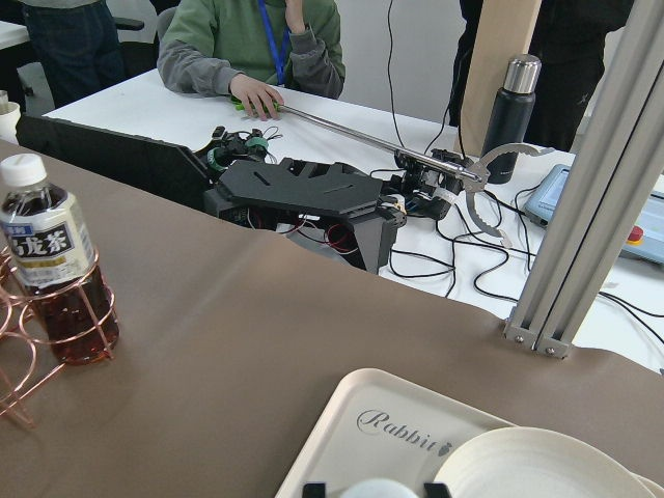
Measure pixel 443,171 to pixel 448,270, straight line. (Unit: meters) No need to be exact. Return JSON.
=> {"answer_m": 0.18}
Measure pixel 287,187 to pixel 22,167, straight line. (Unit: meters) No need to be exact. Return JSON.
=> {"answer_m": 0.38}
Measure pixel 137,197 to pixel 75,466, straight line. (Unit: meters) No need to be exact. Return JSON.
=> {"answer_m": 0.42}
Compare the depth of pixel 303,458 and pixel 137,197. Which is farther? Return JSON.
=> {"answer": "pixel 137,197"}
Of pixel 22,167 and pixel 443,171, is the latter farther from the camera? Return JSON.
=> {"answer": true}
Tell me the distance from the viewpoint to pixel 287,187. (Unit: meters) No need to be exact. Return JSON.
=> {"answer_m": 0.72}
What's the range from the camera to pixel 448,270 in meters? No need to be exact. Return JSON.
=> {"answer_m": 0.76}
